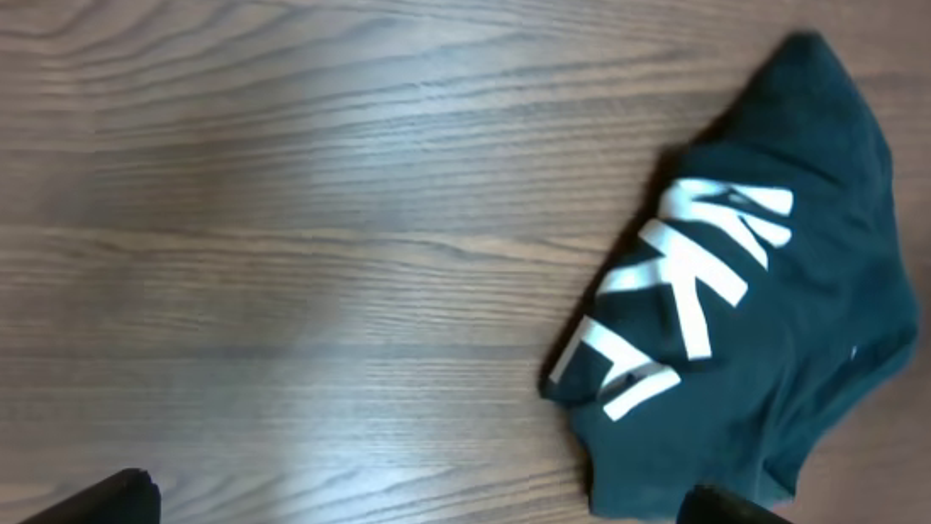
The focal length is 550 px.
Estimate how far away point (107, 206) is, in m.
0.304
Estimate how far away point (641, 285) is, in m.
0.337
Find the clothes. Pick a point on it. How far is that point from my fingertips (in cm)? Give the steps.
Where the fingertips would meet: pixel (418, 500), depth ≈ 9.5 cm
Clothes: pixel (743, 304), depth ≈ 32.2 cm
Forward = object depth − fingertip depth = 32.2 − 9.5 = 22.7 cm
Right of the fingertips ≈ 18.9 cm
Down from the fingertips ≈ -3.4 cm
Straight-line distance = √(forward² + right² + down²) = √(22.7² + 18.9² + (-3.4)²) = 29.7 cm
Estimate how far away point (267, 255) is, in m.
0.327
